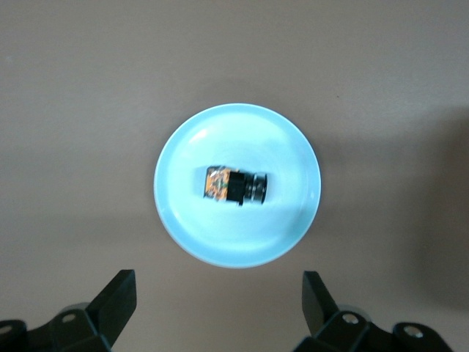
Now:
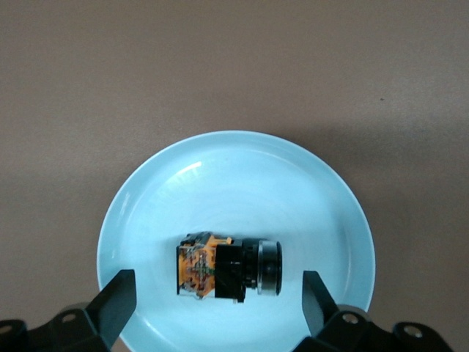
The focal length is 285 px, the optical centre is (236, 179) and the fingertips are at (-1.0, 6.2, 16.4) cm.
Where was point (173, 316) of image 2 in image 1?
[196, 213]
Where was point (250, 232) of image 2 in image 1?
[249, 167]
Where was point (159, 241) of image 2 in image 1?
[192, 168]
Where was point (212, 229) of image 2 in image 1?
[226, 164]
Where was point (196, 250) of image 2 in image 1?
[217, 173]
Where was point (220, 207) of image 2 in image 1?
[233, 151]
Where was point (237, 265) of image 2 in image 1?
[241, 183]
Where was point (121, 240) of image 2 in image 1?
[170, 165]
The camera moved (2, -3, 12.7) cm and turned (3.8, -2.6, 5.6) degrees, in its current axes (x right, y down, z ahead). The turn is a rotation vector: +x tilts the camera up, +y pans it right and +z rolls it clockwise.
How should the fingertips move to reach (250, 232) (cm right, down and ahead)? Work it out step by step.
Match in image 1: (249, 167)
Lens distortion: small
Without the rotation = (249, 167) rotated by (-3.8, 2.6, -5.6) degrees = (262, 184)
Shift in y = 184 − 232 = -48 px
Pixels from centre = 184 − 179 = 5 px
Depth = (focal length × move down − pixels from centre × move ahead) ÷ shift = (285 × (-3) − 5 × 12.7) ÷ (-48) = (-855 − 63.5) ÷ (-48) = -918.5 ÷ (-48) = 19.1 cm
Right of the camera = (x − centre x) × depth ÷ focal length = (250 − 236) × 19.1 ÷ 285 = 0.9 cm
Down from the camera = (y − centre y) × depth ÷ focal length = (232 − 179) × 19.1 ÷ 285 = 3.6 cm
From the fingertips = (right, down, depth) − fingertips = (0.9, 3.6, 19.1) − (-1.0, 6.2, 16.4) = (1.9, -2.6, 2.7) cm
Between the fingers? no
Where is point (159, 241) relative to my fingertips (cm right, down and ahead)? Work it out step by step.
Match in image 1: (192, 168)
Lens distortion: small
Without the rotation = (192, 168) rotated by (-3.8, 2.6, -5.6) degrees = (205, 191)
Shift in y = 191 − 241 = -50 px
Pixels from centre = 191 − 179 = 12 px
Depth = (focal length × move down − pixels from centre × move ahead) ÷ shift = (285 × (-3) − 12 × 12.7) ÷ (-50) = (-855 − 152.4) ÷ (-50) = -1007.4 ÷ (-50) = 20.1 cm
Right of the camera = (x − centre x) × depth ÷ focal length = (159 − 236) × 20.1 ÷ 285 = -5.4 cm
Down from the camera = (y − centre y) × depth ÷ focal length = (241 − 179) × 20.1 ÷ 285 = 4.4 cm
From the fingertips = (right, down, depth) − fingertips = (-5.4, 4.4, 20.1) − (-1.0, 6.2, 16.4) = (-4.4, -1.8, 3.7) cm
Between the fingers? no
